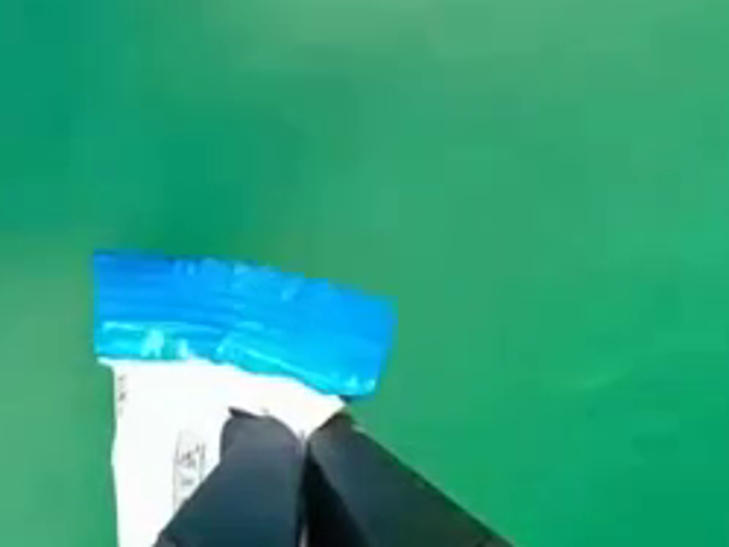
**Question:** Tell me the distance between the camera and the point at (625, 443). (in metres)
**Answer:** It's 0.189 m away.

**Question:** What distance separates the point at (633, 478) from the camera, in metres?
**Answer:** About 0.192 m from the camera.

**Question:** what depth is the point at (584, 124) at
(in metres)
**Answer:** The camera is 0.164 m from the point at (584, 124).

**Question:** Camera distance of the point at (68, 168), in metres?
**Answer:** Roughly 0.142 m from the viewpoint.

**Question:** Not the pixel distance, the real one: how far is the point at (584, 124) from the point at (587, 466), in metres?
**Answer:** Around 0.066 m.

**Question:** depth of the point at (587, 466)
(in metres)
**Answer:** It's 0.188 m away.

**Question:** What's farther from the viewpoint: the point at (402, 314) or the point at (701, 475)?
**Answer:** The point at (701, 475) sits farther back.

